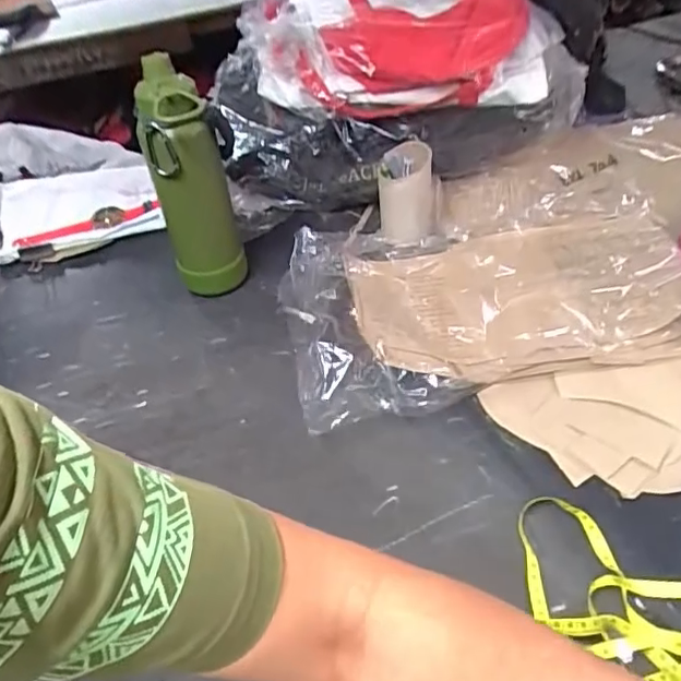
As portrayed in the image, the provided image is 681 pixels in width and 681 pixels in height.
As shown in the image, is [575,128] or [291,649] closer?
[291,649]

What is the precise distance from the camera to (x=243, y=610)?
268mm

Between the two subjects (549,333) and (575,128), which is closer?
(549,333)

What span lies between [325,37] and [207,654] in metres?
1.082

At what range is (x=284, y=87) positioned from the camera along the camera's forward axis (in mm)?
1039

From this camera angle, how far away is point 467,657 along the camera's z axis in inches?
11.70

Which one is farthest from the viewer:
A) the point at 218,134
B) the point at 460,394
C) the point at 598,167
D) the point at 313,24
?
the point at 313,24

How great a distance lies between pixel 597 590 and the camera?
50.3 centimetres

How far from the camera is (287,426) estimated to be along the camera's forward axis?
652 mm

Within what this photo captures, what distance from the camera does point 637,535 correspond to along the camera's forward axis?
556 mm

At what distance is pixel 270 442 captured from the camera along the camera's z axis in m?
0.655

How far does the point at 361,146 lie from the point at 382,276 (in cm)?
28.7

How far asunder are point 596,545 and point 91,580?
46.5 centimetres

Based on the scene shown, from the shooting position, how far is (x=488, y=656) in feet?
0.982

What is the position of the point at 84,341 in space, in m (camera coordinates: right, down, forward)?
(-0.353, 0.001, 0.839)

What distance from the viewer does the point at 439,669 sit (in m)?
0.299

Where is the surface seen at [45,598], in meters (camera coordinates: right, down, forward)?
(-0.109, 0.095, 0.225)

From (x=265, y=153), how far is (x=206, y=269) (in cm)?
28.0

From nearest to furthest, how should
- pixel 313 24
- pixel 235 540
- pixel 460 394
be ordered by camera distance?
pixel 235 540 < pixel 460 394 < pixel 313 24

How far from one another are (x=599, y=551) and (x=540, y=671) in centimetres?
27.5

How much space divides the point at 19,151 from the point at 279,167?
92.5cm

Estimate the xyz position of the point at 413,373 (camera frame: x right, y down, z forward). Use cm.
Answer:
(8.2, 3.8, 68.8)
